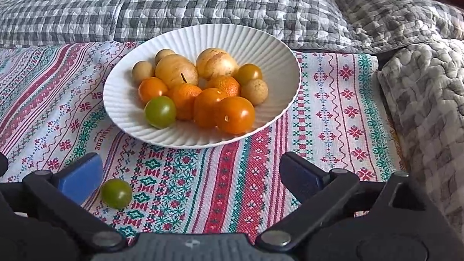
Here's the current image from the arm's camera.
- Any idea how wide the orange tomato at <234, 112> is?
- ~0.032 metres
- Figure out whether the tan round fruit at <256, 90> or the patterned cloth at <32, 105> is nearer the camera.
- The tan round fruit
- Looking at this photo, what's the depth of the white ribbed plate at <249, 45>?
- ~0.345 metres
